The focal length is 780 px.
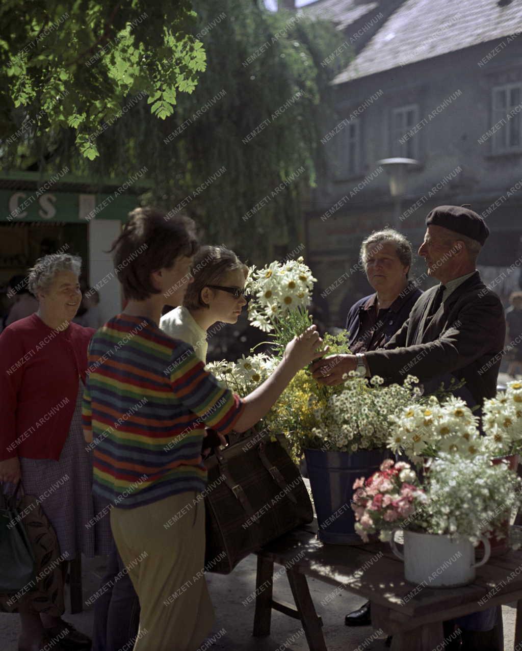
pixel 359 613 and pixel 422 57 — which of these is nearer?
pixel 359 613

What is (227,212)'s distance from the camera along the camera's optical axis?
43.3ft

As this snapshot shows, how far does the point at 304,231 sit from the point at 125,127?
948 centimetres

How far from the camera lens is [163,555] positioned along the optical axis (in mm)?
2357

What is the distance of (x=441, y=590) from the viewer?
7.46 ft

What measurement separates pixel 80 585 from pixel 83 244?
7171 millimetres

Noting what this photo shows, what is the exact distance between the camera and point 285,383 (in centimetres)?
242

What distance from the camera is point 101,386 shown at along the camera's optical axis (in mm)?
2402

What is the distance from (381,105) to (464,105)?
266 centimetres

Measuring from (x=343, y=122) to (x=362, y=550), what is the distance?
1862 cm

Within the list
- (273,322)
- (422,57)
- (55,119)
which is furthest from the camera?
(422,57)

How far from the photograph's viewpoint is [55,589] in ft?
11.6

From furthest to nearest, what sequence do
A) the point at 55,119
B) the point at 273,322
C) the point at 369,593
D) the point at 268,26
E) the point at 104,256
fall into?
the point at 268,26 > the point at 104,256 > the point at 55,119 > the point at 273,322 > the point at 369,593

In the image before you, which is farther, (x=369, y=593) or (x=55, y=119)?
(x=55, y=119)

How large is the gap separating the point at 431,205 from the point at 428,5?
5.69 m

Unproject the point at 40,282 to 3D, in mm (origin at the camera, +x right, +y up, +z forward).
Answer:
(-1067, 207, 3770)

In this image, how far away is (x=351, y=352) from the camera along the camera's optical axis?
3.26m

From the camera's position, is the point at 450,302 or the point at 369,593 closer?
the point at 369,593

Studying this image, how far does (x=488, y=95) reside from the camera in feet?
56.3

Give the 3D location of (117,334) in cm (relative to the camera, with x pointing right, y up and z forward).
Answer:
(-43, -3, 236)

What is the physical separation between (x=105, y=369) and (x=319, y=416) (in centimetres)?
73

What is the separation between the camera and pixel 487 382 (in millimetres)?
3148

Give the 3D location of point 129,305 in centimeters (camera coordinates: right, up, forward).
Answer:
(-40, 6, 240)
